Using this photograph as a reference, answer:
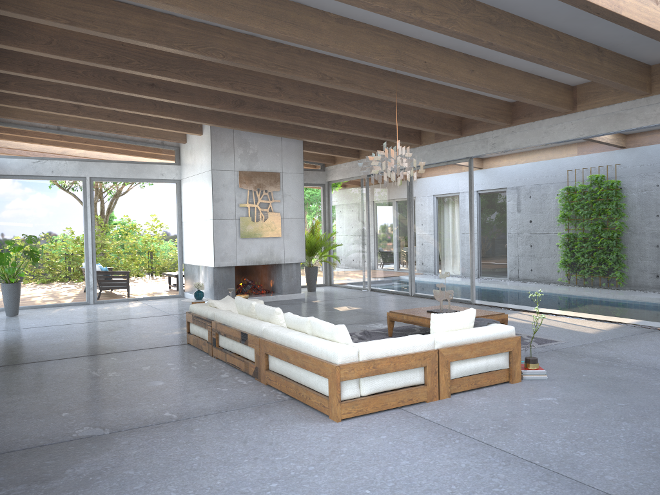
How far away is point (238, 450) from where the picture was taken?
3.70 metres

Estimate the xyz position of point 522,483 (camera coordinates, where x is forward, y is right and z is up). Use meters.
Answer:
(3.12, 1.05, -1.29)

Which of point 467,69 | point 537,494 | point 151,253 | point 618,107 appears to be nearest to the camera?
point 537,494

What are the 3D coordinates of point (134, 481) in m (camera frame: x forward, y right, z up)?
(3.27, -1.12, -1.34)

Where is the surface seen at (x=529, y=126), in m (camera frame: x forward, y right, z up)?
(9.28, 3.24, 1.97)

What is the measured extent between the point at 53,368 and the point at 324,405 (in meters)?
3.42

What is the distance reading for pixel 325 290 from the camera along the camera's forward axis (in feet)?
45.6

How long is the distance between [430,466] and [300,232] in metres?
9.08

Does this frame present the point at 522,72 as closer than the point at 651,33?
No

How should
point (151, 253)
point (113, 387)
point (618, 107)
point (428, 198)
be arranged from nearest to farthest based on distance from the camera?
point (113, 387), point (618, 107), point (428, 198), point (151, 253)

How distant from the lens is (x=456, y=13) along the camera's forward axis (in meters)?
5.79

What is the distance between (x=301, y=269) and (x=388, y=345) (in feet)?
33.7

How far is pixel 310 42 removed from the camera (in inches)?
247

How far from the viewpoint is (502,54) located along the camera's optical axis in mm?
7416

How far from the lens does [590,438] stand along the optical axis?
12.4ft

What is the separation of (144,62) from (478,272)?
11.4 m

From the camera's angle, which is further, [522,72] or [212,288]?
[212,288]

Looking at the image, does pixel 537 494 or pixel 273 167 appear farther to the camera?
pixel 273 167

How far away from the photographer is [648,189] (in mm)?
11975

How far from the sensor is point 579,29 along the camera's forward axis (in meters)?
6.52

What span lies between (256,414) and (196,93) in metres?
6.31

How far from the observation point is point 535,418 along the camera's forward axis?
4188 mm

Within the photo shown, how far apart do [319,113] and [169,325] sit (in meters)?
4.56
